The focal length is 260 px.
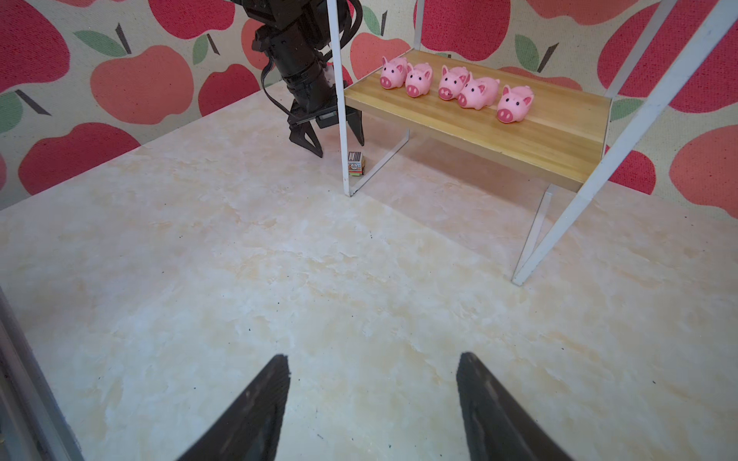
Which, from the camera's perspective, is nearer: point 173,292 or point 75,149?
point 173,292

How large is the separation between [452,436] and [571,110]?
362 millimetres

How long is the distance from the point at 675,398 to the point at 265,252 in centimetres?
49.7

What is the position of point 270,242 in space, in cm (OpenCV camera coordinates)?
(-15.3, 3.2, 38.4)

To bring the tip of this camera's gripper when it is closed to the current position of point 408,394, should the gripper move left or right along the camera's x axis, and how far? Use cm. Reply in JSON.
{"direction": "right", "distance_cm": 3.8}

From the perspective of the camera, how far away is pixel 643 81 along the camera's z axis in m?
0.406

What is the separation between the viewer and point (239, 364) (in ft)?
0.925

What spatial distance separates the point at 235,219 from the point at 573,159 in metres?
0.447

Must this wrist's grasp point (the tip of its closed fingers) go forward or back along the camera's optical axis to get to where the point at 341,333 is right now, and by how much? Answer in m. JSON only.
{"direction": "forward", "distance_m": 0.209}

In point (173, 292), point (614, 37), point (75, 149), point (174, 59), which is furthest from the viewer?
point (174, 59)

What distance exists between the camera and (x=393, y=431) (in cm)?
24.7

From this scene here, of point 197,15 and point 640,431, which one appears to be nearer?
point 640,431

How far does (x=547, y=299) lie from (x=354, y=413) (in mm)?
268

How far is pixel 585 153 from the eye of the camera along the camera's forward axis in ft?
0.833

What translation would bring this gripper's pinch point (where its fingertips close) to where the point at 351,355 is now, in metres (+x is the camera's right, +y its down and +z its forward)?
(-0.023, 0.093, 0.194)

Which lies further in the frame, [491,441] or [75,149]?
[75,149]

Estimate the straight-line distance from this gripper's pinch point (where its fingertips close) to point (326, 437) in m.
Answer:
0.211

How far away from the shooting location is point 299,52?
13.50 inches

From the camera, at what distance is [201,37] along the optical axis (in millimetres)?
598

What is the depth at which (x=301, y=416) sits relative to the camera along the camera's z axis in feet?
0.832

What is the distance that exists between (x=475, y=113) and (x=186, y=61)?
65.9 cm

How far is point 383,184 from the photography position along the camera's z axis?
46.6cm

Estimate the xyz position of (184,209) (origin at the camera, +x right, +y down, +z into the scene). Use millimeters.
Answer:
(-310, -14, 423)

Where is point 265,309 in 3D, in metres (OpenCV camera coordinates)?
(-0.134, 0.105, 0.320)

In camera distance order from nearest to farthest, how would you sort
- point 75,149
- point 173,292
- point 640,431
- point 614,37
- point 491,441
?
point 491,441 → point 640,431 → point 173,292 → point 614,37 → point 75,149

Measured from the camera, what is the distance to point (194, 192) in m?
0.447

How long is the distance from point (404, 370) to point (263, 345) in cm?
16.2
